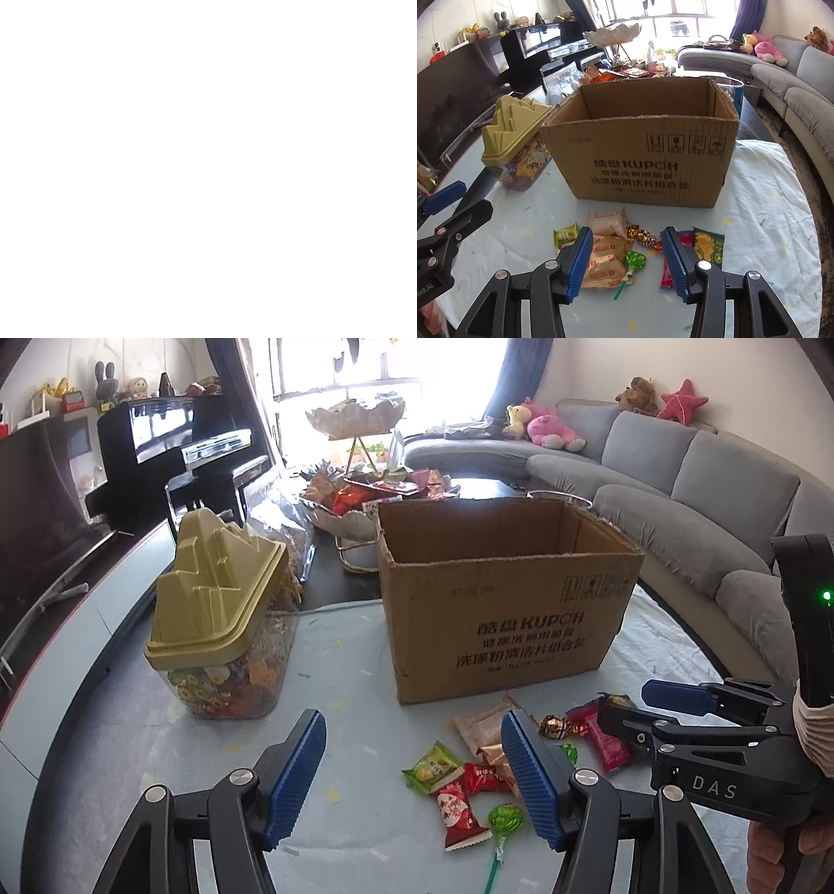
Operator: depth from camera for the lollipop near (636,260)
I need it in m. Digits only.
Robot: 0.188
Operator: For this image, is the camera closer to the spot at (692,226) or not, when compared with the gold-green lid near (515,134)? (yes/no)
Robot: Yes.
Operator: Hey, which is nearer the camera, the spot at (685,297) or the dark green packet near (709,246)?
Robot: spot at (685,297)
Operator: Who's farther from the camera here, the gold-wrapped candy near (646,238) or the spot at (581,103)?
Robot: spot at (581,103)
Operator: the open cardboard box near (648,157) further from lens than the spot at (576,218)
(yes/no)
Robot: No.
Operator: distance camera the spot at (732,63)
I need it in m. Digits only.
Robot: 1.253
